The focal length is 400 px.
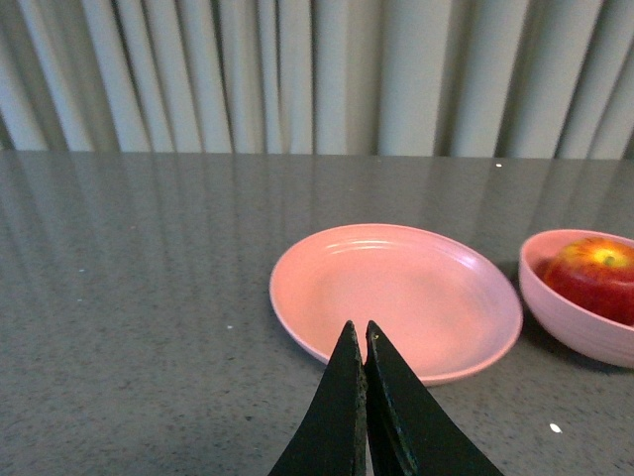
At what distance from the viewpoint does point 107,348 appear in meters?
0.29

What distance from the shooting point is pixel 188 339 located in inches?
11.78

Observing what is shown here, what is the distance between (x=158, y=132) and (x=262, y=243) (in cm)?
37.6

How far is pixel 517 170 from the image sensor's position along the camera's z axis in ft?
2.13

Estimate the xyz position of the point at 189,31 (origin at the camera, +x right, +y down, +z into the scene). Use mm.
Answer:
(-189, -316, 584)

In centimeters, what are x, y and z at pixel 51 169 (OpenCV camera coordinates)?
(-42.1, -11.9, 62.1)

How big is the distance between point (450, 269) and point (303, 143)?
398mm

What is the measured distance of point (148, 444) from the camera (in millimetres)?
224

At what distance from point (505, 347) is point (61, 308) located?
13.55 inches

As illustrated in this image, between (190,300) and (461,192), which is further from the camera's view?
(461,192)

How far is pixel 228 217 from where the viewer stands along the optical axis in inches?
18.88

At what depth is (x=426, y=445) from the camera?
2.42 inches

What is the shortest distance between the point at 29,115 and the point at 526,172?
2.754 feet

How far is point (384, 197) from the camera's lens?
1.784ft

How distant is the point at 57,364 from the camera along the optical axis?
0.28 metres

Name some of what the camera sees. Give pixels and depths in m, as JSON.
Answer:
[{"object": "plate", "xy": [396, 297], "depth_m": 0.340}, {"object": "bowl", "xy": [576, 323], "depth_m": 0.255}]

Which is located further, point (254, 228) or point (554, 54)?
point (554, 54)

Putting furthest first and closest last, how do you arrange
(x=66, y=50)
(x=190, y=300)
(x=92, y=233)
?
(x=66, y=50)
(x=92, y=233)
(x=190, y=300)
